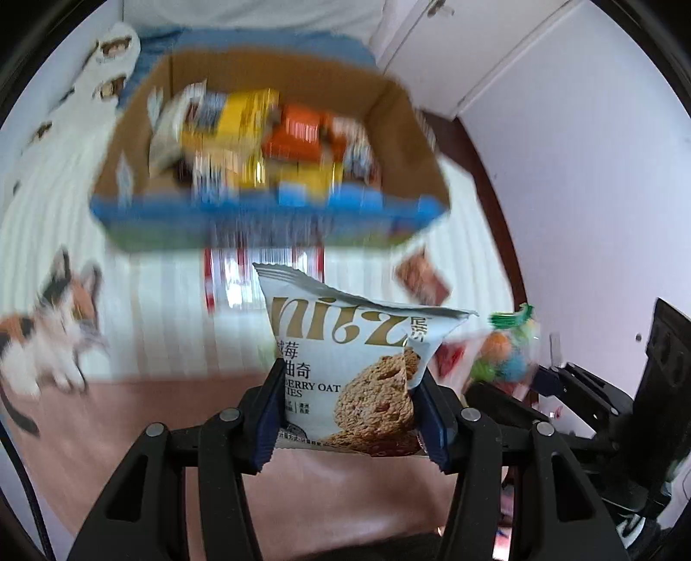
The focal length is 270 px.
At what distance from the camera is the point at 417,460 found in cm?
31.3

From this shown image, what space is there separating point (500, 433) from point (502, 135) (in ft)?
7.421

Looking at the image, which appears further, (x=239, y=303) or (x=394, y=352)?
(x=239, y=303)

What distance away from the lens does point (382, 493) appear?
284 mm

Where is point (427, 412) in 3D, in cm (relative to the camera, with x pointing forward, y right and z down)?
(8.0, 2.7, 4.3)

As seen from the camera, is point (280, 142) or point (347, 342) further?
point (280, 142)

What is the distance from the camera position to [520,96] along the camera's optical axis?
1.265 meters

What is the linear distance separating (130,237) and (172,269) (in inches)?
2.43

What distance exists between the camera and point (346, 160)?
0.298 metres

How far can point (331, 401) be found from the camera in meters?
0.090

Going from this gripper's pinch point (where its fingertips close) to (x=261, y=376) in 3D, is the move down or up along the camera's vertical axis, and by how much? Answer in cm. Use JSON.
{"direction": "down", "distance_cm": 5.7}

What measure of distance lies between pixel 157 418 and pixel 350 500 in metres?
0.258

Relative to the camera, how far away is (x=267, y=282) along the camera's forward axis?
0.354 ft

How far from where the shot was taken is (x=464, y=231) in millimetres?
421

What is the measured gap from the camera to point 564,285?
4.295ft

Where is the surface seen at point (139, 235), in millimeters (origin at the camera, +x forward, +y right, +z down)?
(174, -184, -47)

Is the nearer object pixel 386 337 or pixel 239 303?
pixel 386 337

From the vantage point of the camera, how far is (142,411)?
188 millimetres

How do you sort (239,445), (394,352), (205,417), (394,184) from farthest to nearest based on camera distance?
(394,184), (205,417), (394,352), (239,445)

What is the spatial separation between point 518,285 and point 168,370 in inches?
77.35

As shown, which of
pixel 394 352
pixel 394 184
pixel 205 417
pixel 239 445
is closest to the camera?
pixel 239 445

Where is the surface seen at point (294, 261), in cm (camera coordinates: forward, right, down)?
(28.2, -5.9, -2.9)

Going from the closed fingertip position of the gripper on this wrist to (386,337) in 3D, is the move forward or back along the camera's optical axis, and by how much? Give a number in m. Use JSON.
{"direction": "back", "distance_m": 0.038}

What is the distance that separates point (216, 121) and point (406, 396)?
32.4 cm

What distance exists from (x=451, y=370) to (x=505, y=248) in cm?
165.9

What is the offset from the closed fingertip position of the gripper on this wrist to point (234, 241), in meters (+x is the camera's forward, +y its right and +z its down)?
(0.104, -0.110, -0.081)

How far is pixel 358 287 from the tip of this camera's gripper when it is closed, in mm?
186
